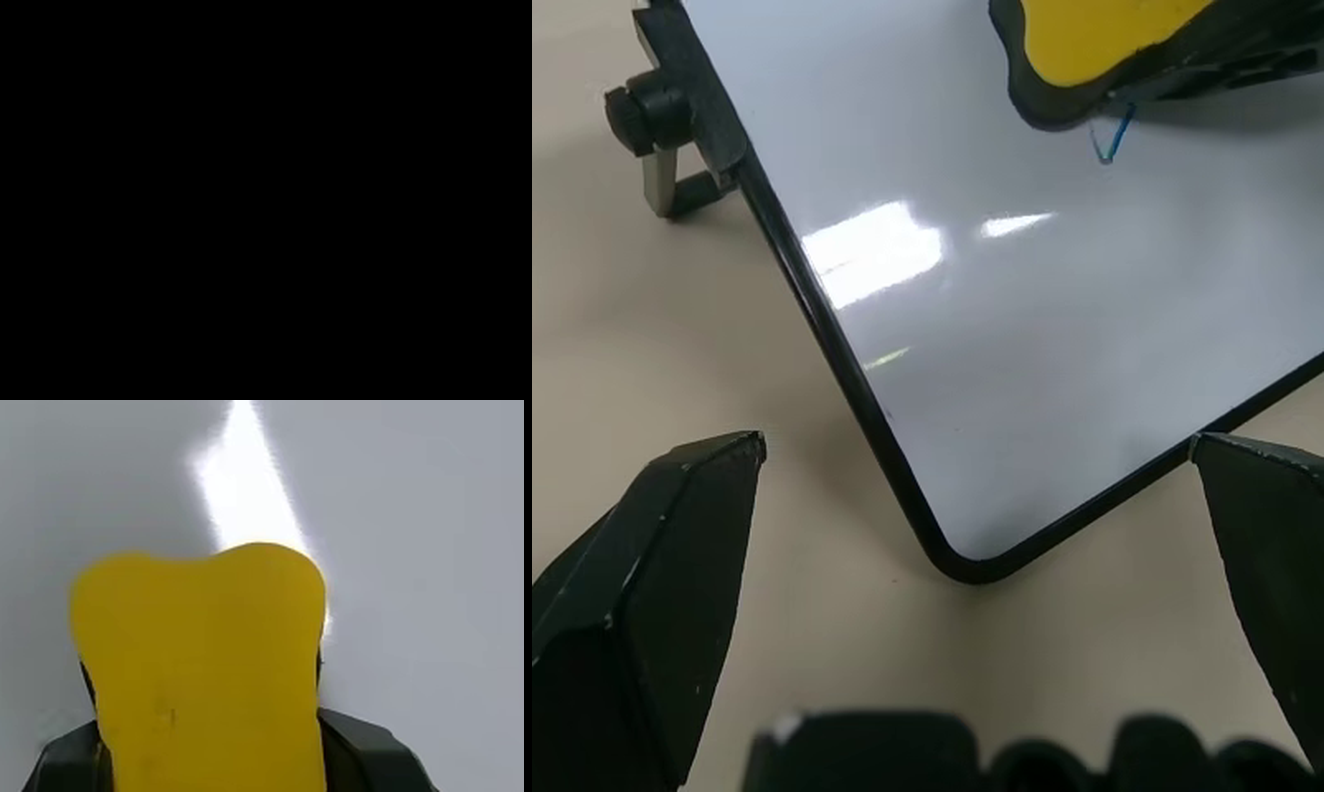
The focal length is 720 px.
Need to know if the point at (x=429, y=558) is further from the camera than the point at (x=226, y=563).
Yep

Pick the nearer of the point at (x=304, y=448) and the point at (x=420, y=790).
The point at (x=420, y=790)

quick check: the point at (x=400, y=558) or the point at (x=158, y=581) closer to cam?
The point at (x=158, y=581)

